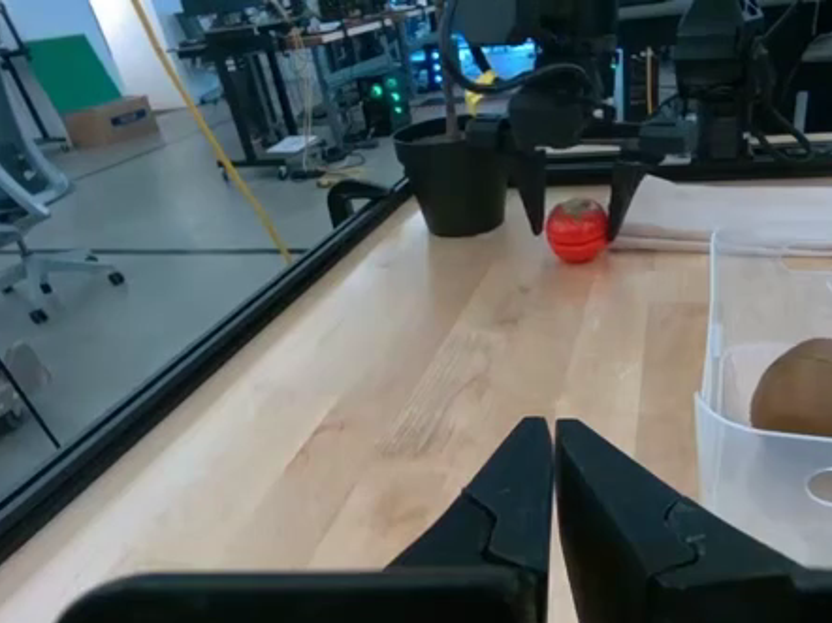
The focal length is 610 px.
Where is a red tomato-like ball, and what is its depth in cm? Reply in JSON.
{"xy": [576, 224], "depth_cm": 50.3}
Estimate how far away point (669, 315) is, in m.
0.433
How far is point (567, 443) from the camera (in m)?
0.094
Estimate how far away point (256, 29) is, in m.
3.903
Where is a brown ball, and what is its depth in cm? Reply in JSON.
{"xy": [816, 398], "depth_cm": 27.2}
